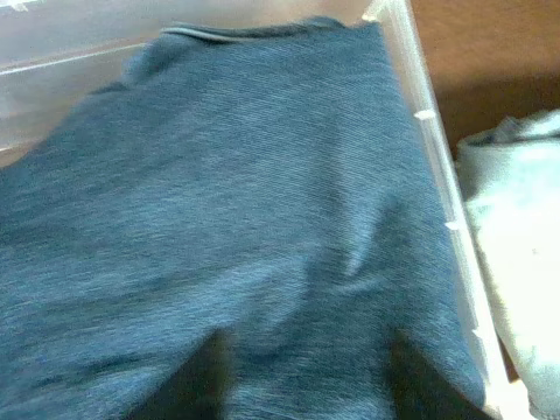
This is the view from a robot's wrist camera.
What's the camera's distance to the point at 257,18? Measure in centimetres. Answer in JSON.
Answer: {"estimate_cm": 29.4}
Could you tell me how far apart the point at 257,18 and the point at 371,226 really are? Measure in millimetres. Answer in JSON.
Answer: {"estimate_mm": 200}
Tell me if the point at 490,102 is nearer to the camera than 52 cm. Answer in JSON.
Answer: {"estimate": true}
